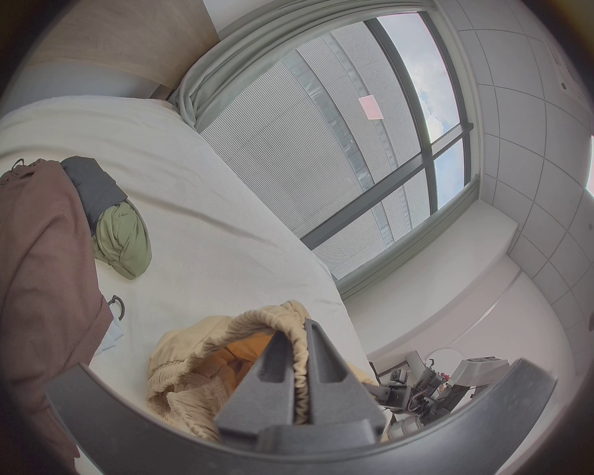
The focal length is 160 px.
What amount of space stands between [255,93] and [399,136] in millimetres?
1289

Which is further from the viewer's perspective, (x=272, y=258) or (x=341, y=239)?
(x=341, y=239)

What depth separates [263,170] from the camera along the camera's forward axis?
1.151 metres

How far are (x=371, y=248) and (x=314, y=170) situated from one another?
1.092 meters

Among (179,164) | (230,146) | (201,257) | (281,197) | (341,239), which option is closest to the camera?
(201,257)

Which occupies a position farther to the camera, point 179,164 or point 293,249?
point 293,249

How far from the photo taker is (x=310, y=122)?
39.86 inches

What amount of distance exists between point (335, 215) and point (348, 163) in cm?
50.5

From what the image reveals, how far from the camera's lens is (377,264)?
71.12 inches

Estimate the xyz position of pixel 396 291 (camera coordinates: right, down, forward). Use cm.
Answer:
(126.7, 68.7, 179.1)

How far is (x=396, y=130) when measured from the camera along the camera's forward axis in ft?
3.768

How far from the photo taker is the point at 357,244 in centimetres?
166.2

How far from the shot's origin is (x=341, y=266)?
5.868 ft

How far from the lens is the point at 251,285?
466mm

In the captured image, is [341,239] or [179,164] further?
[341,239]

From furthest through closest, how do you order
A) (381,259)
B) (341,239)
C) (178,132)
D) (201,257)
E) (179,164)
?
(381,259) → (341,239) → (178,132) → (179,164) → (201,257)

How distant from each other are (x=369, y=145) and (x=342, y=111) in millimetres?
381

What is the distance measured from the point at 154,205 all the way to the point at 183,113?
30.80 inches

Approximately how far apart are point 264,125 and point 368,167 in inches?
38.14

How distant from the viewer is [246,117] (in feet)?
2.933

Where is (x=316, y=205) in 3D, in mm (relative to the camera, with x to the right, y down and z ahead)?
(177, -297, 1452)

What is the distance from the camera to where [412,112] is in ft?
3.429

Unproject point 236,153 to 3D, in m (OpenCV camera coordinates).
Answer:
(-0.430, -0.602, 1.022)
